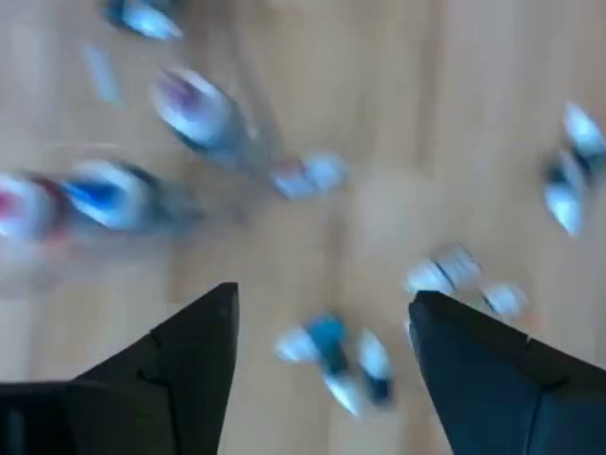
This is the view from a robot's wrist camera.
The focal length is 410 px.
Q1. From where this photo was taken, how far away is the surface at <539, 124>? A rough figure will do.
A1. The camera is 290 millimeters from the surface at <539, 124>.

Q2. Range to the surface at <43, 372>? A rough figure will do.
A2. Approximately 288 millimeters.

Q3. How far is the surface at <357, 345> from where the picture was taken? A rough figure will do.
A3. 288 millimeters.

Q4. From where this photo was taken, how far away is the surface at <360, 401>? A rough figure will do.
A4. Maybe 285 millimeters.

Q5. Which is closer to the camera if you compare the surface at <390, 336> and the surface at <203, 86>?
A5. The surface at <203, 86> is in front.

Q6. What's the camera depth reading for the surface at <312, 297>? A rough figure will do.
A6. 288 millimeters.

